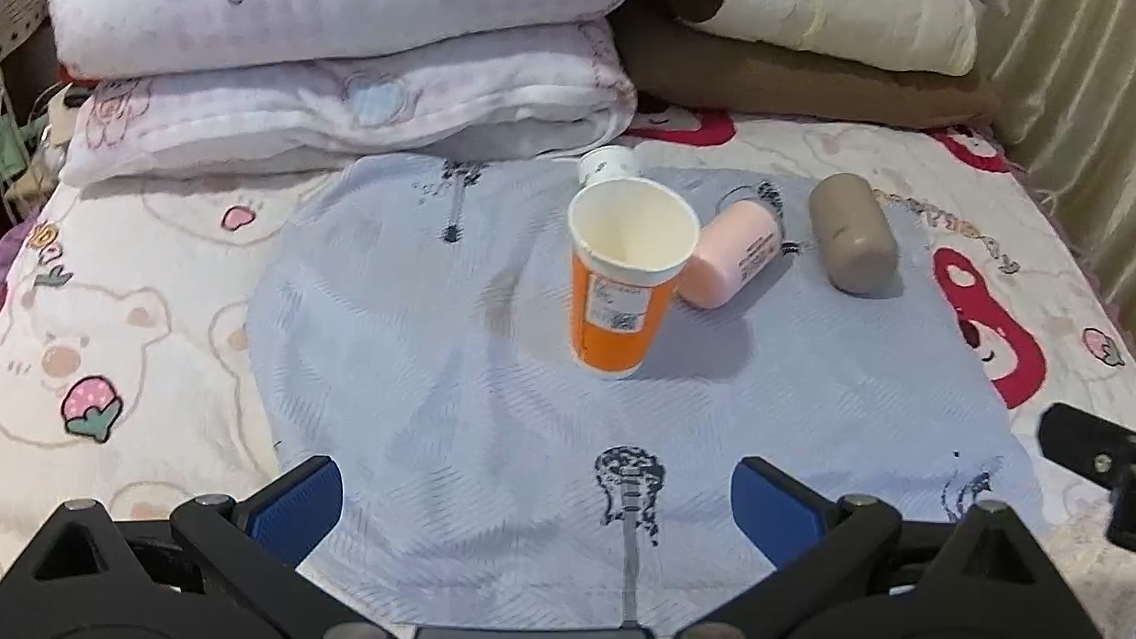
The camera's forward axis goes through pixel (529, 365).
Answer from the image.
Query: Using a camera-centered coordinate system with x right, y down, z forward, where is the pink bottle, in meters?
Result: 0.178, -0.069, 0.484
Query: Determine the vector, in meters, from the camera's origin to the orange paper cup, with components along x right, y down, z forward.
Result: 0.070, -0.057, 0.399
